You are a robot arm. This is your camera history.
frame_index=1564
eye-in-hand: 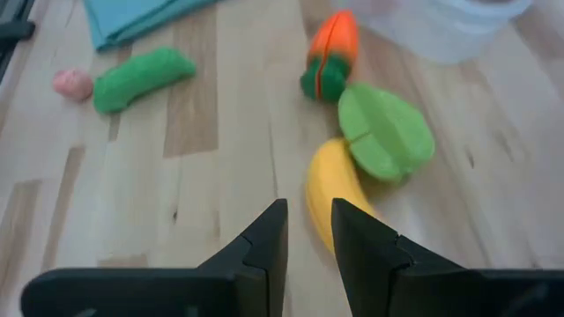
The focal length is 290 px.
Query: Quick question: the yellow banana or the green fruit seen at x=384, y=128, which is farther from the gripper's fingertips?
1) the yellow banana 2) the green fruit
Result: 2
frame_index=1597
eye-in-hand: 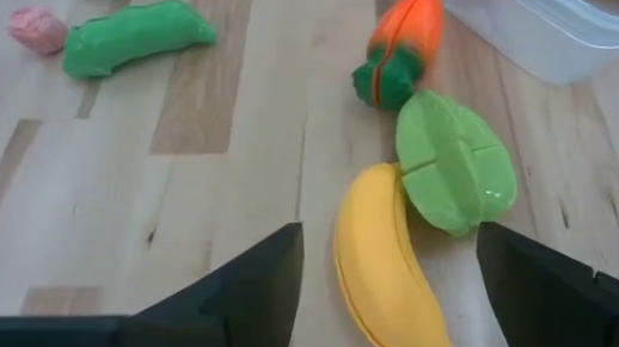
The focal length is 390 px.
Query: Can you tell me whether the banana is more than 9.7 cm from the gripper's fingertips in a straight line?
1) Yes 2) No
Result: 2
